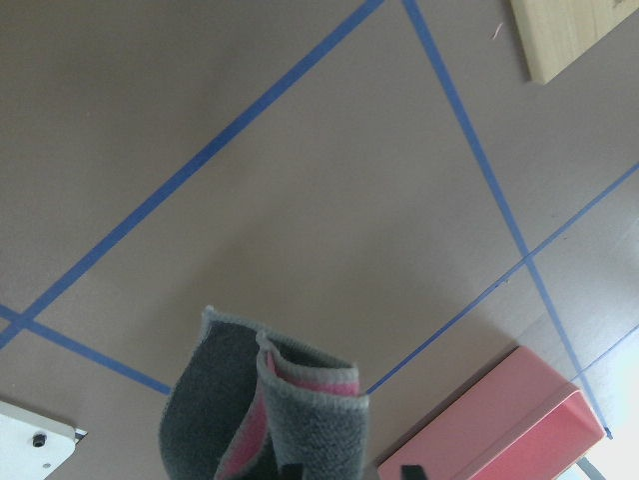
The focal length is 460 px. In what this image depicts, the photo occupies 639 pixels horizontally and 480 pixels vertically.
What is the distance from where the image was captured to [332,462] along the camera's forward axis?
0.185 metres

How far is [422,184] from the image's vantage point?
0.463 meters

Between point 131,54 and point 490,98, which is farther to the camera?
point 490,98

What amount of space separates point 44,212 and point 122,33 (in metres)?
0.139

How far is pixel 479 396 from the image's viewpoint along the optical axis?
689 mm

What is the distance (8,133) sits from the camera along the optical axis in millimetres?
300

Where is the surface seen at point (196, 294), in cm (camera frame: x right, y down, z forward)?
(-11.3, 4.7, 42.5)

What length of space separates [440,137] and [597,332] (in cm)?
55.8

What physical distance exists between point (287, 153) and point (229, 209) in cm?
6.8

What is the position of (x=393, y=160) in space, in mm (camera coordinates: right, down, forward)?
(69, -77, 434)

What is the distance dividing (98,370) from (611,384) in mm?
962

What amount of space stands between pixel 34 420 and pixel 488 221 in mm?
499

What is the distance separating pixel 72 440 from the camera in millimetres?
441

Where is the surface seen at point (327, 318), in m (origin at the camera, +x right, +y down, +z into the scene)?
(0.009, 0.083, 0.510)

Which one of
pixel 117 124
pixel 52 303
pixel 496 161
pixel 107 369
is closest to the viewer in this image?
pixel 117 124

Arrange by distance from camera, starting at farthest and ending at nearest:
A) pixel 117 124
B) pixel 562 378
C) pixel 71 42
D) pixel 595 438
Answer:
pixel 595 438 → pixel 562 378 → pixel 117 124 → pixel 71 42

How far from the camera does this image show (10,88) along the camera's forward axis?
28.8cm

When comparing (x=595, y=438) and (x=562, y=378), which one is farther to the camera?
(x=595, y=438)

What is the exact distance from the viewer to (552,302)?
0.679m

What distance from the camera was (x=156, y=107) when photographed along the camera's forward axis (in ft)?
1.077

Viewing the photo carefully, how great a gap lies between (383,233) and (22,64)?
0.330m

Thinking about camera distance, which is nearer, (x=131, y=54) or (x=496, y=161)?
(x=131, y=54)

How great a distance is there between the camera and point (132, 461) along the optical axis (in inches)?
19.86
